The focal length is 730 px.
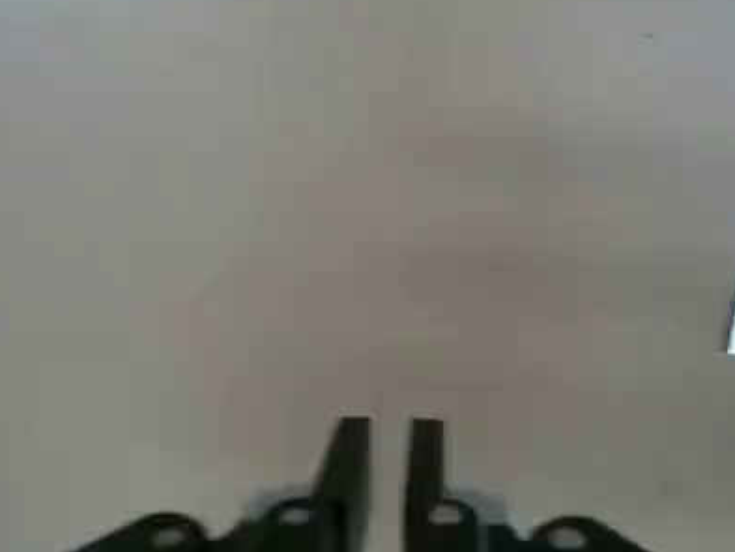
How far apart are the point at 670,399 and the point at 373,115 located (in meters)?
0.36

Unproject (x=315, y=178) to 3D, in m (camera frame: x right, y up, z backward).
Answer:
(-0.038, 0.073, -0.541)

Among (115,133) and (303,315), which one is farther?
(303,315)

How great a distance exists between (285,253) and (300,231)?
2.1 cm

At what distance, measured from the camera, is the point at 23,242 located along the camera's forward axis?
536mm

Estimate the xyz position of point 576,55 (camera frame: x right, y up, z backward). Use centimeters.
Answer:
(15.9, 16.8, -53.1)

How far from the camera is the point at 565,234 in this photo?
57.2 centimetres

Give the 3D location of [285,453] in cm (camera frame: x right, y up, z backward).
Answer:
(-6.5, -14.2, -60.4)

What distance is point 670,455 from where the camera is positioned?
0.64m

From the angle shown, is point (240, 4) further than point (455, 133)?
No

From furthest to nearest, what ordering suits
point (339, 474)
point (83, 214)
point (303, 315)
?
point (303, 315) → point (83, 214) → point (339, 474)

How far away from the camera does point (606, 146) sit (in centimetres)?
55.4

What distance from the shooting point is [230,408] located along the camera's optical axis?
0.59 meters

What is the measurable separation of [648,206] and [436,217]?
0.576 feet

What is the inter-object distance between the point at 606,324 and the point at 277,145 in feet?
1.00

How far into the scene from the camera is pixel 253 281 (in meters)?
0.56

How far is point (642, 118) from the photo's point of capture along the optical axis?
0.55m

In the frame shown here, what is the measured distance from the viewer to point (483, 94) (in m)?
0.53

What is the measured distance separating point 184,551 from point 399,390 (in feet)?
1.63

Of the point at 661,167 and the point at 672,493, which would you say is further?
the point at 672,493

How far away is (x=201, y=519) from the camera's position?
2.013 ft

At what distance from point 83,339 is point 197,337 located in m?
0.08

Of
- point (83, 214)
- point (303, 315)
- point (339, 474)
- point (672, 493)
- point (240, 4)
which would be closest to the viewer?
point (339, 474)
